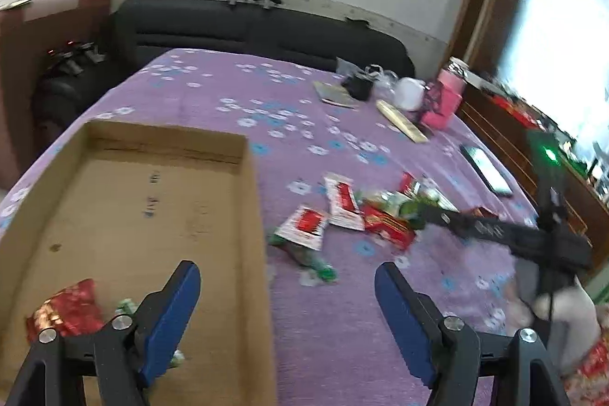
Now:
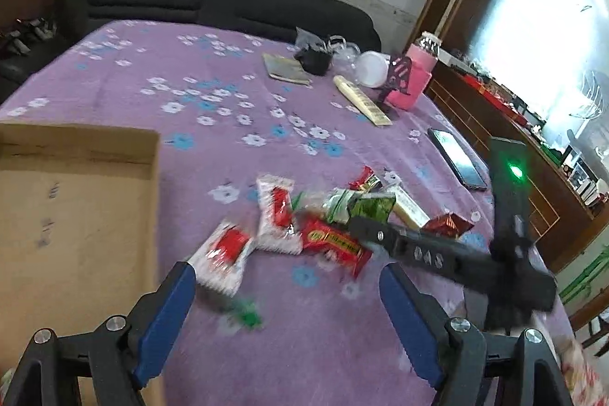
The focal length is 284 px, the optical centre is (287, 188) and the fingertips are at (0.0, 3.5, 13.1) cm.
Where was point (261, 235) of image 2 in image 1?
[334, 214]
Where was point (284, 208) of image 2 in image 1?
[348, 198]
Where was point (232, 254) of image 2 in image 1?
[312, 227]
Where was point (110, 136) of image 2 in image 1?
[206, 138]
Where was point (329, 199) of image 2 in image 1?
[382, 195]
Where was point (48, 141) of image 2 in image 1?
[146, 139]
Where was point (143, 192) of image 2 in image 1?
[234, 183]
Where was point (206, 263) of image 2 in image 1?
[294, 230]
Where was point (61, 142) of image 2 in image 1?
[158, 141]
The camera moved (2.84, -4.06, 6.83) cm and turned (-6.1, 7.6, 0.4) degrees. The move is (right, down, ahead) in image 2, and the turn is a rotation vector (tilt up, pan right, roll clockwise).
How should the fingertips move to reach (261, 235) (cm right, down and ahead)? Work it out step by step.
In image 1: (334, 214)
Lens distortion: small
Corrected for the turn = (334, 214) rotated by (6.1, -7.6, -0.4) degrees = (296, 183)
Shift in y = 183 - 235 = -52 px
Pixels from centre = 183 - 188 = -5 px
Depth = (focal length * move down - pixels from centre * move ahead) / shift = (284 * (-4.06) - (-5) * 6.83) / (-52) = (-1153.04 - (-34.15)) / (-52) = -1118.89 / (-52) = 21.5 cm
Right of the camera = (x - centre x) * depth / focal length = (261 - 287) * 21.5 / 284 = -2.0 cm
Down from the camera = (y - centre y) * depth / focal length = (235 - 188) * 21.5 / 284 = 3.6 cm
Offset = (right, down, depth) - fingertips = (-2.0, 3.6, 21.5) - (0.0, 3.5, 13.1) = (-2.0, 0.1, 8.4) cm
Between the fingers? no
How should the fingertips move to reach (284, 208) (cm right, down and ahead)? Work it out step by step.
In image 1: (348, 198)
Lens distortion: small
Corrected for the turn = (348, 198) rotated by (6.1, -7.6, -0.4) degrees = (309, 167)
Shift in y = 167 - 208 = -41 px
Pixels from centre = 167 - 188 = -21 px
Depth = (focal length * move down - pixels from centre * move ahead) / shift = (284 * (-4.06) - (-21) * 6.83) / (-41) = (-1153.04 - (-143.43)) / (-41) = -1009.61 / (-41) = 24.6 cm
Right of the camera = (x - centre x) * depth / focal length = (284 - 287) * 24.6 / 284 = -0.3 cm
Down from the camera = (y - centre y) * depth / focal length = (208 - 188) * 24.6 / 284 = 1.7 cm
Offset = (right, down, depth) - fingertips = (-0.3, 1.7, 24.6) - (0.0, 3.5, 13.1) = (-0.3, -1.8, 11.5) cm
Between the fingers? no
